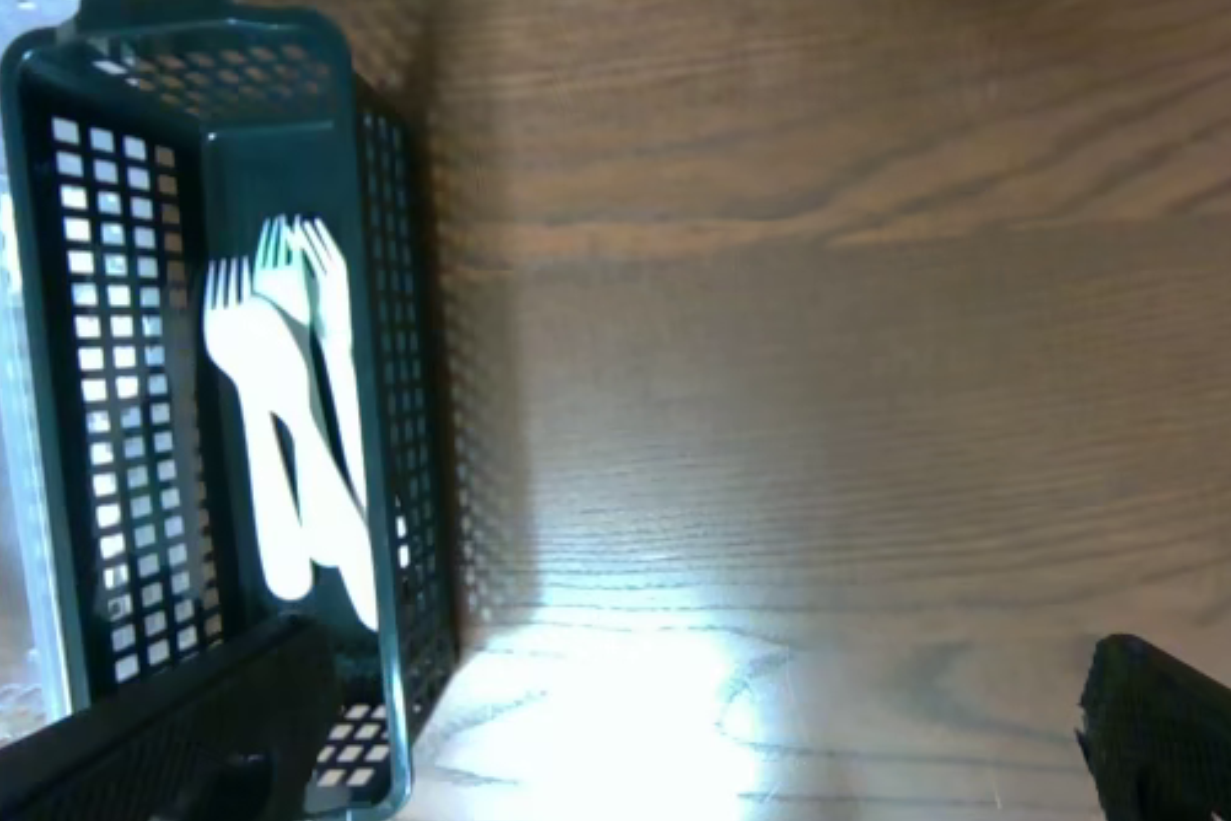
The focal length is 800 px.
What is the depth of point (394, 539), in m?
0.289
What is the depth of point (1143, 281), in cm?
33.7
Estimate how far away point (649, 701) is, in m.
0.368
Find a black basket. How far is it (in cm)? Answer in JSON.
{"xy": [200, 124], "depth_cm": 34.6}
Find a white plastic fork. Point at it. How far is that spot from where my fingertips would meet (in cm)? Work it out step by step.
Where the fingertips would meet: at (700, 687), depth ~ 9.5 cm
White plastic fork: at (227, 315), depth ~ 34.8 cm
Ahead = object depth - fingertip depth = 34.8 - 9.5 = 25.3 cm
Right of the fingertips ~ -20.8 cm
Down from the fingertips ~ -6.9 cm
Distance = sqrt(ahead**2 + right**2 + down**2) = sqrt(25.3**2 + (-20.8)**2 + (-6.9)**2) = 33.5 cm
